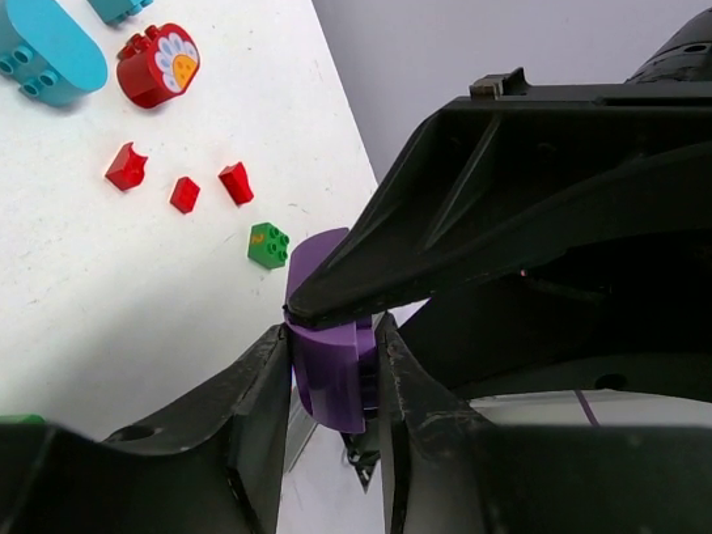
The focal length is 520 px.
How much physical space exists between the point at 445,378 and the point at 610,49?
647 millimetres

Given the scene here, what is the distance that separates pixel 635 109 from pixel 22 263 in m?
0.303

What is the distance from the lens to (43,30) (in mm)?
287

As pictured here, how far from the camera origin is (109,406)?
1.038 ft

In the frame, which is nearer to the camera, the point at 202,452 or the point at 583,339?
the point at 202,452

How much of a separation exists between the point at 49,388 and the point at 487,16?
64.3 cm

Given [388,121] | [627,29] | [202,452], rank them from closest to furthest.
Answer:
[202,452], [627,29], [388,121]

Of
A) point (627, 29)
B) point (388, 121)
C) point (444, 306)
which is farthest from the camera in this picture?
point (388, 121)

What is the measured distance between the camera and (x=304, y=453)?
48.2 cm

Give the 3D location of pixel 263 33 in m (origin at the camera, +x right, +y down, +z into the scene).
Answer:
(-0.098, -0.249, 0.551)

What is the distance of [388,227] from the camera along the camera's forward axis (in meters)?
0.146

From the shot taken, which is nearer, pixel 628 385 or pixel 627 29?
pixel 628 385

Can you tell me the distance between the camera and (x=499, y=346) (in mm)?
153

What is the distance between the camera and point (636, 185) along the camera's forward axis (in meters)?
0.111

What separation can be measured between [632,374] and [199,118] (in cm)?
39.4

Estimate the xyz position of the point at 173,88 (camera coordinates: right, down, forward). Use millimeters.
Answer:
(-131, -128, 371)

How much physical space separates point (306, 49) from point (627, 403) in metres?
0.628

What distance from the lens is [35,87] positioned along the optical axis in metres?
0.297

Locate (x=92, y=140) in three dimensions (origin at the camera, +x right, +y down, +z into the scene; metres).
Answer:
(-0.175, -0.084, 0.340)

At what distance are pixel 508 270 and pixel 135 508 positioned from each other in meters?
0.098

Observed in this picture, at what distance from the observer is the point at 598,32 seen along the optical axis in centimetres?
63.7

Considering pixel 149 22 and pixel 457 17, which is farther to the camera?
pixel 457 17

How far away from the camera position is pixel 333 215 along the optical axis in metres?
0.620
